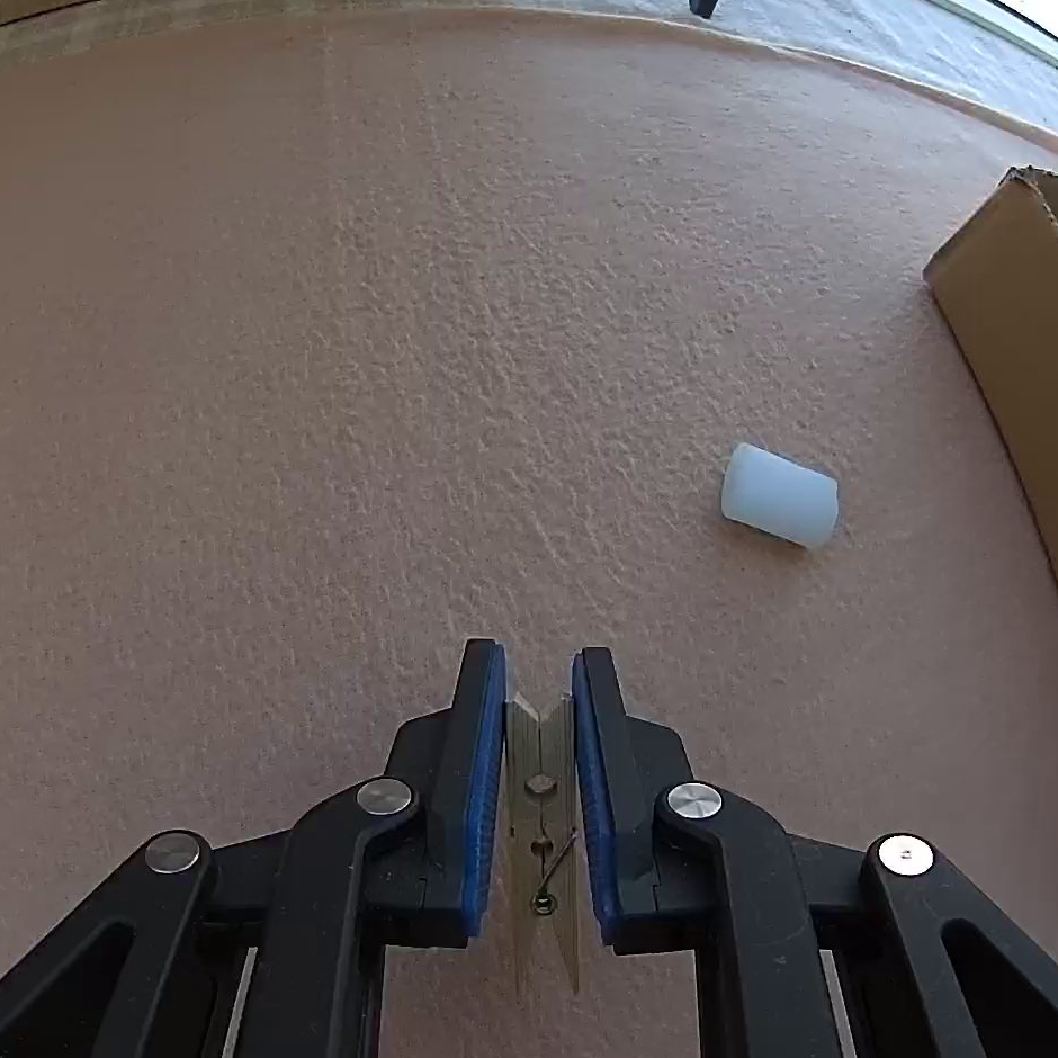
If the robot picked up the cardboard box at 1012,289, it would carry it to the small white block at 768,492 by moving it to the left in the frame.
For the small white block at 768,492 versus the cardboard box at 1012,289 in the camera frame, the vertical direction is down.
